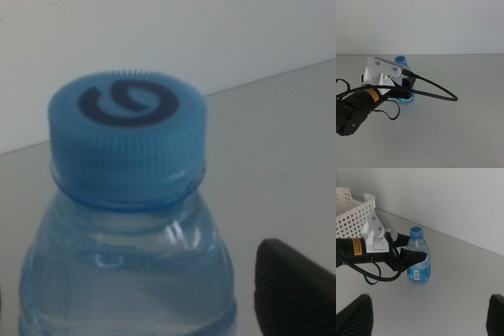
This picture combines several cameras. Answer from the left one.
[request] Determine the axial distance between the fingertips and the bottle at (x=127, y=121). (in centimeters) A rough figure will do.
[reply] Estimated 26 centimeters.
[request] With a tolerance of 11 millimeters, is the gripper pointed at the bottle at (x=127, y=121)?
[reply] Nope.
